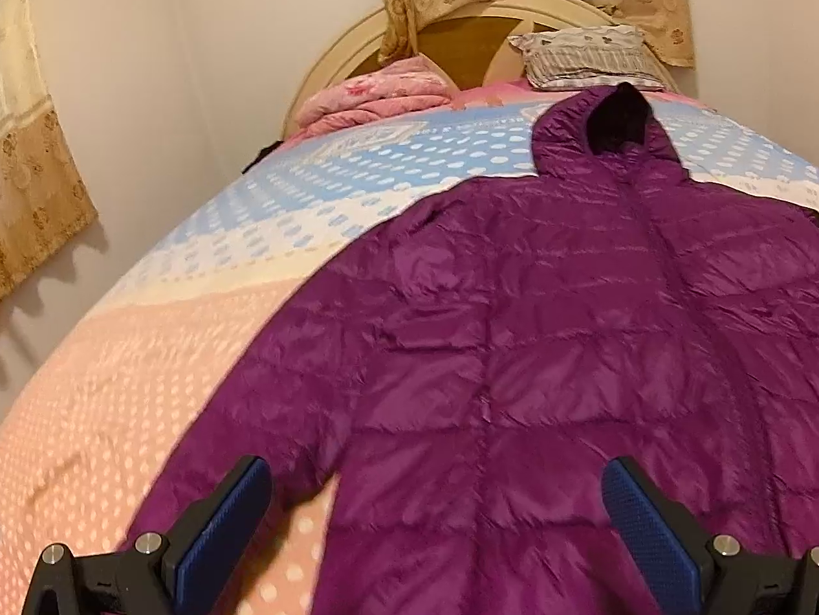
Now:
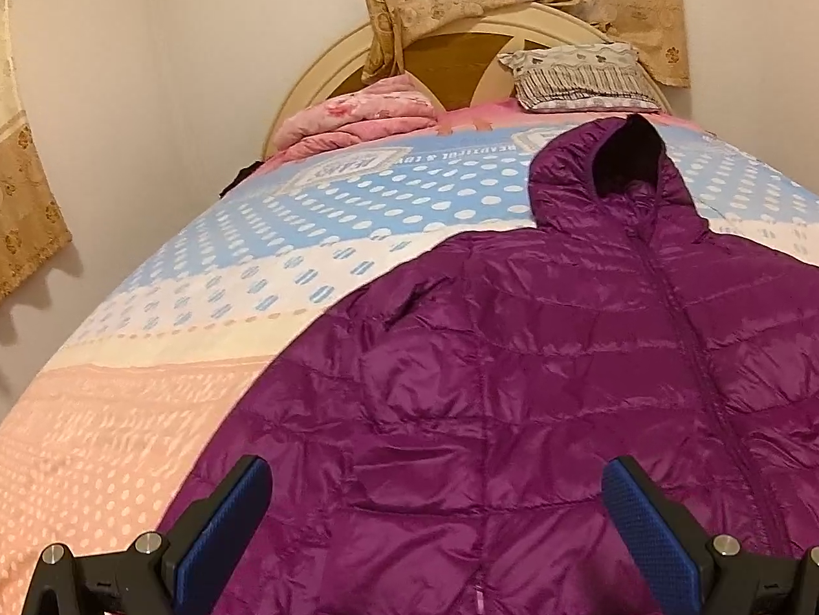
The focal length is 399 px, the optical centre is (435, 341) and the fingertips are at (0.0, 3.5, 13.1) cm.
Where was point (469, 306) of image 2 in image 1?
[477, 220]
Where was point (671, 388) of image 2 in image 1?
[648, 285]
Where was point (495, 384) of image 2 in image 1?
[498, 271]
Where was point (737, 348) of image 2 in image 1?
[701, 252]
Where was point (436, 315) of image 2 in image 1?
[450, 224]
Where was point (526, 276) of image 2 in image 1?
[525, 204]
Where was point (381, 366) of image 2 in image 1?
[405, 266]
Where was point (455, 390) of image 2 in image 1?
[465, 277]
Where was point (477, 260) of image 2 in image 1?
[484, 193]
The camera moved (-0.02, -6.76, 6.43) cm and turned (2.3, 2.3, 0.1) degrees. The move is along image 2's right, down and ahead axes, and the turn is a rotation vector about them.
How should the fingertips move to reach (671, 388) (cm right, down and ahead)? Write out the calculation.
In image 1: (648, 285)
Lens distortion: too large to triangulate
Depth ≈ 20.8 cm
Right of the camera ≈ 14.1 cm
Down from the camera ≈ 2.8 cm
From the fingertips = (right, down, depth) - fingertips = (14.1, 2.8, 20.8) - (0.0, 3.5, 13.1) = (14.1, -0.7, 7.7) cm
Is that point where the fingertips would close? no
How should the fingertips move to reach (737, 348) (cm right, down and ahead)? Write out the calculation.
In image 1: (701, 252)
Lens distortion: too large to triangulate
Depth ≈ 22.0 cm
Right of the camera ≈ 21.1 cm
Down from the camera ≈ 0.5 cm
From the fingertips = (right, down, depth) - fingertips = (21.1, 0.5, 22.0) - (0.0, 3.5, 13.1) = (21.1, -3.0, 8.9) cm
Is that point where the fingertips would close? no
